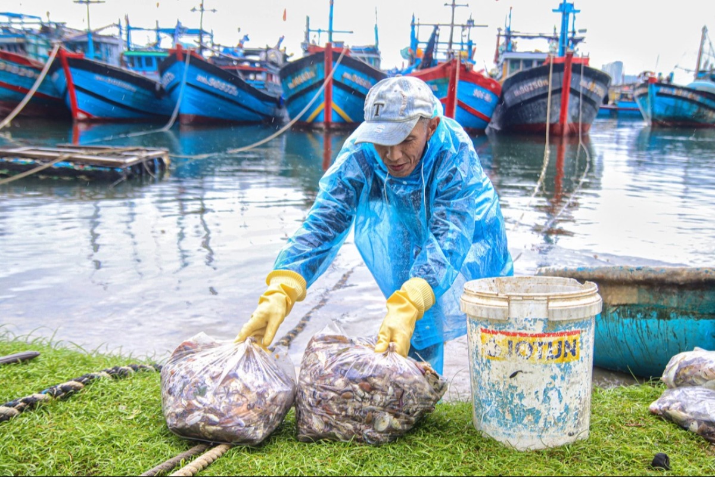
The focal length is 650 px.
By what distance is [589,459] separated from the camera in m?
2.08

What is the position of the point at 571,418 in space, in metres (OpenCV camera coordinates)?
(0.70, 0.58, 2.13)

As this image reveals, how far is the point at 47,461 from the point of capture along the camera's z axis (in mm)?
2070

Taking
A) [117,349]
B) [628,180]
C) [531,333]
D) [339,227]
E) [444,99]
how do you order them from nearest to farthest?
[531,333] → [339,227] → [117,349] → [628,180] → [444,99]

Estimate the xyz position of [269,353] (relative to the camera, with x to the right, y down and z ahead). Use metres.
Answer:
(-0.32, 0.42, 2.37)

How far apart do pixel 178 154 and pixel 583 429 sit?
14.0 meters

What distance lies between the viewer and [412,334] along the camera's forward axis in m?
2.47

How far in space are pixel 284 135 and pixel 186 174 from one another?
1089cm

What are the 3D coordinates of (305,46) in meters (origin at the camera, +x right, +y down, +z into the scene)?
(-2.80, -10.30, 35.19)

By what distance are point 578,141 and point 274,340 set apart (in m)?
20.1

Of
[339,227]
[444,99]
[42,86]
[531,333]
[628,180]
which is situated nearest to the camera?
[531,333]

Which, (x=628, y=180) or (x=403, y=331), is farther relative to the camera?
(x=628, y=180)

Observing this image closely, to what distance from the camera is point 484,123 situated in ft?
81.5

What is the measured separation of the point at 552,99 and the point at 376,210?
2309cm

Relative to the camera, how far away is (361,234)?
2906 millimetres

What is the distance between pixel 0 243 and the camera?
614 cm

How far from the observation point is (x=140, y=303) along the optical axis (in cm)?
461

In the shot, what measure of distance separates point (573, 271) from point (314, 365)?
1.82 meters

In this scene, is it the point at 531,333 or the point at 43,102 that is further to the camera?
the point at 43,102

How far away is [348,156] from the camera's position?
2.64m

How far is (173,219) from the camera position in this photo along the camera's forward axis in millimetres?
7543

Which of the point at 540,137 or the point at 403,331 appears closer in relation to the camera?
the point at 403,331

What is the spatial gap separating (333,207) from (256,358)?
0.71 metres
